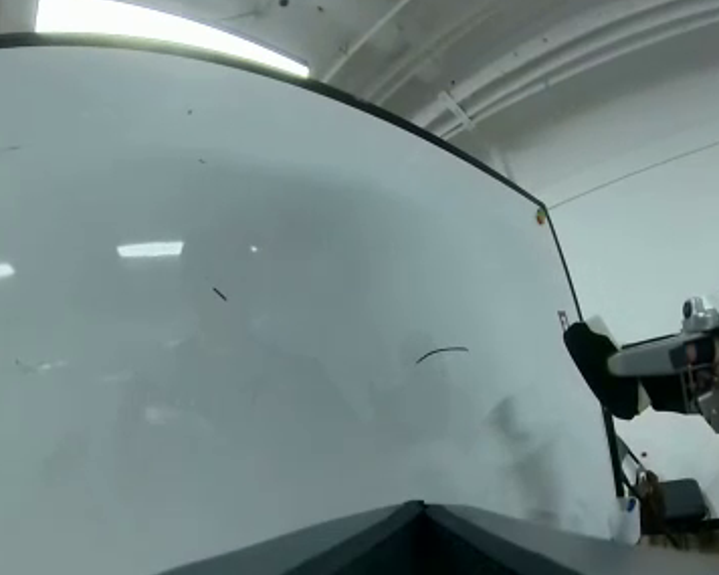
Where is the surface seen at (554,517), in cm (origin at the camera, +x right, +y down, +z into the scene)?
(29.5, 34.8, 32.0)

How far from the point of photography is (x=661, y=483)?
2.914ft

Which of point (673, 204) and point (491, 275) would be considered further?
point (673, 204)

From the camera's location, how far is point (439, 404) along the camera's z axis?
0.28m

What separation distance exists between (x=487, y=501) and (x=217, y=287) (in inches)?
13.46

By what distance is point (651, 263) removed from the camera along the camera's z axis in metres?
1.27

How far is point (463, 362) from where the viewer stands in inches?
12.84

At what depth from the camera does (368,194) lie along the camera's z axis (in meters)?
0.34

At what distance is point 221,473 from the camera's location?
0.16m

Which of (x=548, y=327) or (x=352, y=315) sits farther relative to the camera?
(x=548, y=327)

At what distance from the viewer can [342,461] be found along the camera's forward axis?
0.677 ft

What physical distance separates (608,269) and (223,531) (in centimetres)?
203.8

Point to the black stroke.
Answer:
[435,352]

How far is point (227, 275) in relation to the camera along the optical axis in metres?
0.22

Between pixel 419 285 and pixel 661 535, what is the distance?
215.6 cm

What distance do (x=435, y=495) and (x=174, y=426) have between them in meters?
0.23

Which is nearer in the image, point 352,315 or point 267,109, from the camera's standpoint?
point 352,315

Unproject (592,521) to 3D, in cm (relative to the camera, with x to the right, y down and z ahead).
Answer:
(47.1, 46.6, 38.8)
